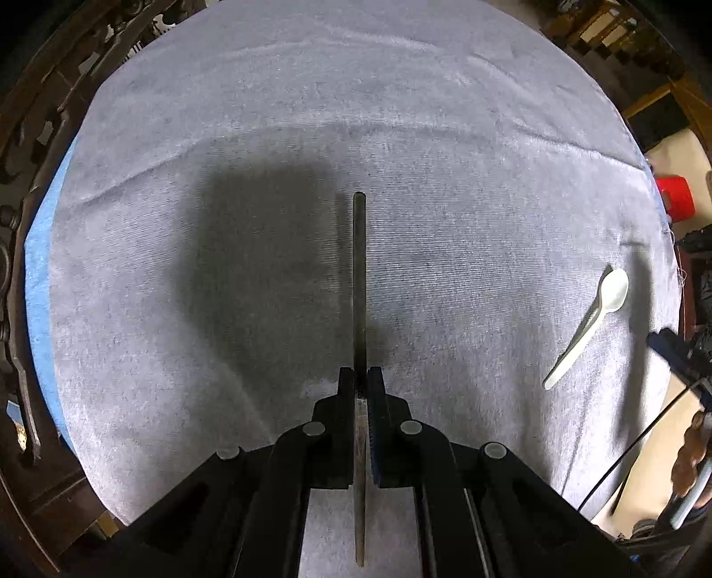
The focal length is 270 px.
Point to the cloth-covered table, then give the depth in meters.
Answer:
(445, 178), 0.178 meters

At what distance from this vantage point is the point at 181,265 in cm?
15.3

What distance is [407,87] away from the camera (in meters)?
0.180

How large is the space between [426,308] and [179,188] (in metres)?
0.194

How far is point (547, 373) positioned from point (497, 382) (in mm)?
55

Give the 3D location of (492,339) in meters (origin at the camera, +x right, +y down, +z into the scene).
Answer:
(0.097, 0.025, 0.176)

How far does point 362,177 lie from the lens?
170 millimetres

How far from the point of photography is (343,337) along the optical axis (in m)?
0.164

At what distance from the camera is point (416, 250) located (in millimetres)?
172

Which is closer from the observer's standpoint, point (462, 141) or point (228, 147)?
point (228, 147)

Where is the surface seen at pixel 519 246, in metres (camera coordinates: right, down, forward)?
(0.128, -0.046, 0.183)

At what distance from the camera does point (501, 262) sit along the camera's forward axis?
0.590 ft

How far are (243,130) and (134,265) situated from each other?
0.128 meters

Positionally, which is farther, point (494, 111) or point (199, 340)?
point (494, 111)

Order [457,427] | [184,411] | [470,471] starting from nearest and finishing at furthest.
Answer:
[470,471] → [184,411] → [457,427]

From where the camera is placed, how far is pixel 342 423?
3.51 inches

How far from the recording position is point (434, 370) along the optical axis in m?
0.170

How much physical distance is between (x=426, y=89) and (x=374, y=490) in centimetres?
32.8
